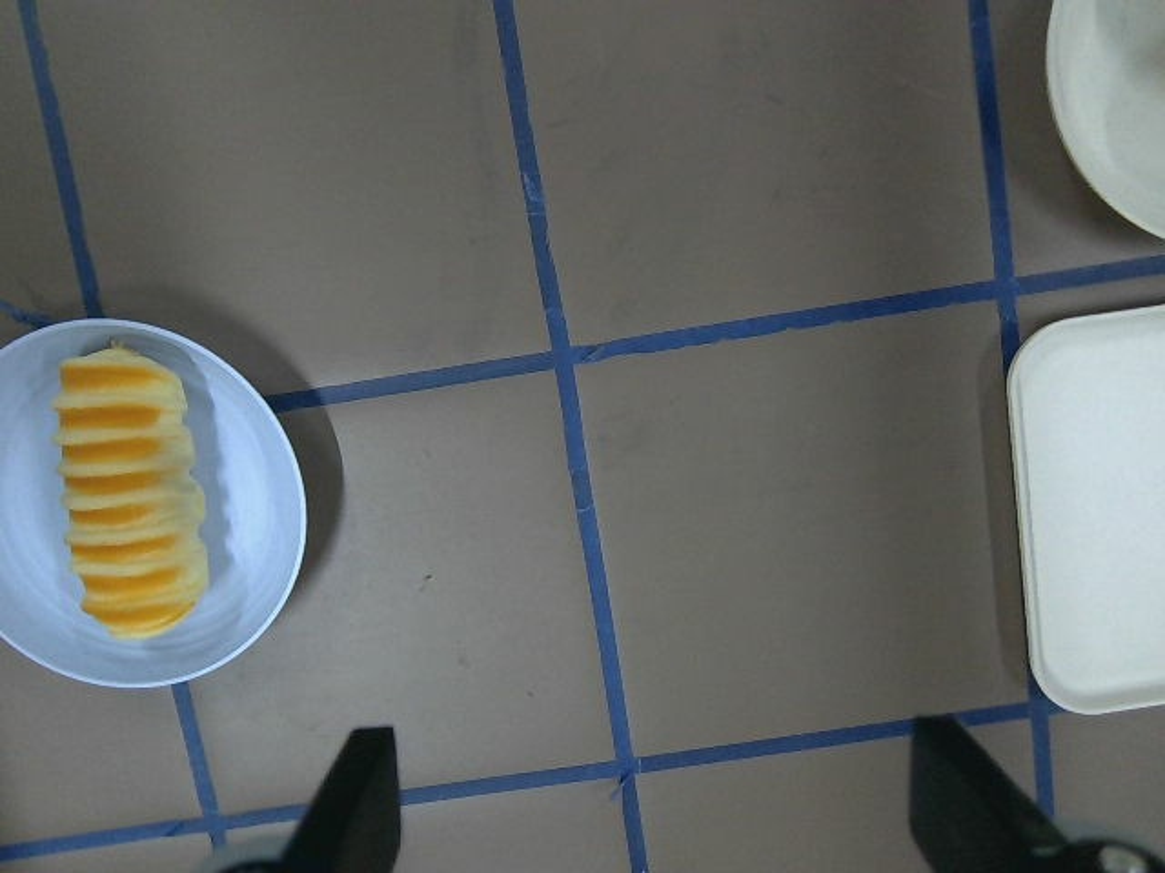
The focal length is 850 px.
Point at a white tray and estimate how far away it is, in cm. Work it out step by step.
Position in the image: (1085, 382)
Endpoints: (1086, 317), (1086, 712)
Size in the image = 712 - 317 = 395 px
Actual size: about 22.3 cm
Depth = focal length * actual size / size in the image = 850 * 22.3 / 395 = 48.0 cm
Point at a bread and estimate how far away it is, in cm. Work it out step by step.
Position in the image: (135, 501)
Endpoints: (114, 346), (149, 635)
Size in the image = sqrt((149 - 114)^2 + (635 - 346)^2) = 291 px
Actual size: about 15.2 cm
Depth = focal length * actual size / size in the image = 850 * 15.2 / 291 = 44.4 cm
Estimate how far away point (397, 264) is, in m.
0.45
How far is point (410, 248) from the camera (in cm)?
45.2
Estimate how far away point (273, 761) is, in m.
0.49
